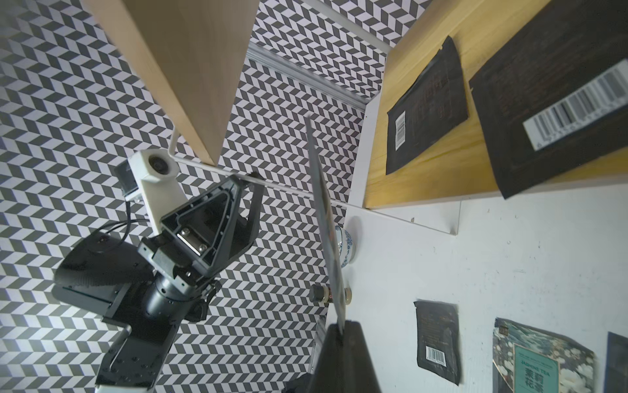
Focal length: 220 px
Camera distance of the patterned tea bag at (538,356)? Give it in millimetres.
206 millimetres
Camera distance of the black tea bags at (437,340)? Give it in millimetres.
302 millimetres
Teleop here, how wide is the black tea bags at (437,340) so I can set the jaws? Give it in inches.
2.4 inches
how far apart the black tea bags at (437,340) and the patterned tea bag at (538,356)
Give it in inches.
4.5 inches
